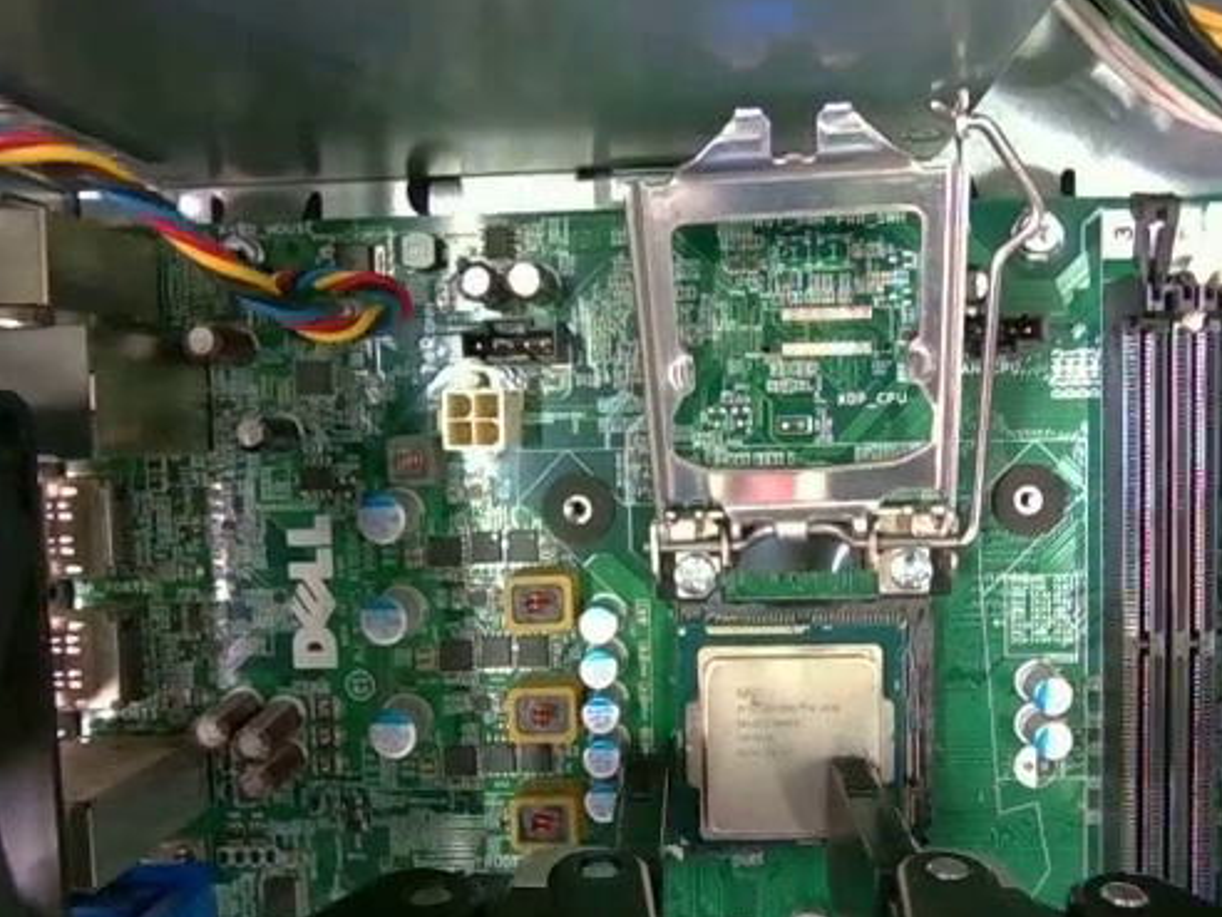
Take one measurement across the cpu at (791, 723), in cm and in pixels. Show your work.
Actual span ≈ 3.3 cm
Edge pixels: (791, 644), (791, 838)
Span in the image = 838 − 644 = 194 px
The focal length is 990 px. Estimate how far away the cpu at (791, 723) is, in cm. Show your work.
Distance from the camera = focal length × actual span ÷ span in the image = 990 × 3.3 ÷ 194 = 16.8 cm
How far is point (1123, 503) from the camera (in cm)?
16.2
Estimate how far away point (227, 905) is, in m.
0.173
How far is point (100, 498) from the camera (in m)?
0.164
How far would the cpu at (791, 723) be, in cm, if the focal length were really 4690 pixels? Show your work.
Distance from the camera = focal length × actual span ÷ span in the image = 4690 × 3.3 ÷ 194 = 79.8 cm
